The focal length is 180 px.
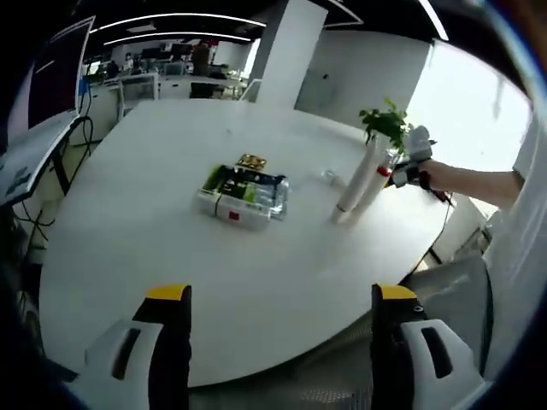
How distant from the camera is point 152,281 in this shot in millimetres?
166

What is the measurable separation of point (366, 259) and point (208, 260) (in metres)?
0.261

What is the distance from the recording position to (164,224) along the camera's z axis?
0.232 metres

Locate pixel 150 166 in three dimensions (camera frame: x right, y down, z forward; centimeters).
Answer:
(-27.4, -8.3, 31.7)

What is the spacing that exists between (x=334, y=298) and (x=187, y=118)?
28.43 inches

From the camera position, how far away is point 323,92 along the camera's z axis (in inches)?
111.30

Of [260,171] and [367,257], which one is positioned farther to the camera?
[260,171]

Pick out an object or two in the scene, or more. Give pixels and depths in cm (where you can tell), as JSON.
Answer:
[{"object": "tray", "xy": [242, 196]}, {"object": "table", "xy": [128, 231], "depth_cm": 19.9}]

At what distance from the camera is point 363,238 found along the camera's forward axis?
0.330 meters

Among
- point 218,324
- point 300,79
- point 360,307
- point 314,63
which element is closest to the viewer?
point 218,324

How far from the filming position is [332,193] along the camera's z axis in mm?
423

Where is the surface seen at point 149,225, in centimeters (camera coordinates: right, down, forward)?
(-19.0, 3.0, 22.2)

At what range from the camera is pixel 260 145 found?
20.46 inches

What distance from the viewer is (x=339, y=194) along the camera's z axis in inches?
16.91

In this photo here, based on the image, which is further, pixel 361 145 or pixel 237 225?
pixel 361 145

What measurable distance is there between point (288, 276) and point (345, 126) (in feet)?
4.740

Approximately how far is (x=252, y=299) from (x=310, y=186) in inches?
11.52

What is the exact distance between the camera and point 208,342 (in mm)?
139
